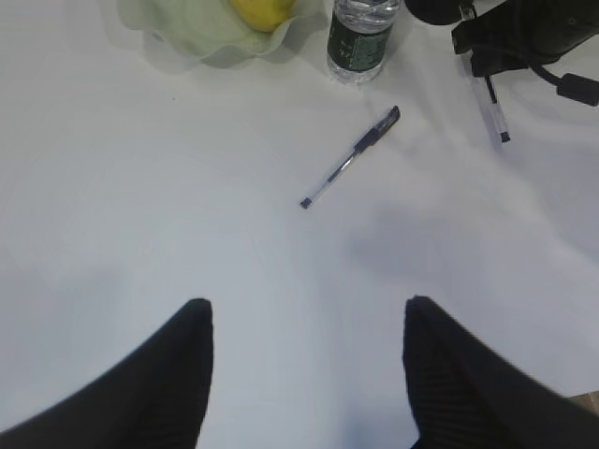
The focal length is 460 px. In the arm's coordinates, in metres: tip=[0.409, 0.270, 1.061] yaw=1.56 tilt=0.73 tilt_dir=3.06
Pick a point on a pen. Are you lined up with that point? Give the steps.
Pen: pixel (377, 131)
Going straight down, the gripper lands at: (282, 365)
Error right in the picture ≈ 0.094 m
Error up in the picture ≈ 0.228 m
Picture right, in the arm's axes = (cos(yaw), sin(yaw)) = (cos(1.56), sin(1.56)) = (0.011, 1.000)
Picture up, in the arm's axes = (-sin(yaw), cos(yaw)) = (-1.000, 0.011)
Move = error right × picture right + error up × picture up = 0.094 × (0.011, 1.000) + 0.228 × (-1.000, 0.011) = (-0.227, 0.097) m
Goal = tip + move = (0.409, 0.270) + (-0.227, 0.097) = (0.182, 0.367) m
Distance to move = √((-0.227)² + 0.097²) = 0.247 m
Lined up (within 0.02 m)? 0.247 ≥ 0.02, so no
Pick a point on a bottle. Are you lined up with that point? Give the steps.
Bottle: pixel (362, 22)
Going straight down, the gripper lands at: (282, 365)
Error right in the picture ≈ 0.065 m
Error up in the picture ≈ 0.290 m
Picture right, in the arm's axes = (cos(yaw), sin(yaw)) = (cos(1.56), sin(1.56)) = (0.011, 1.000)
Picture up, in the arm's axes = (-sin(yaw), cos(yaw)) = (-1.000, 0.011)
Move = error right × picture right + error up × picture up = 0.065 × (0.011, 1.000) + 0.290 × (-1.000, 0.011) = (-0.289, 0.068) m
Goal = tip + move = (0.409, 0.270) + (-0.289, 0.068) = (0.120, 0.338) m
Distance to move = √((-0.289)² + 0.068²) = 0.297 m
Lined up (within 0.02 m)? 0.297 ≥ 0.02, so no
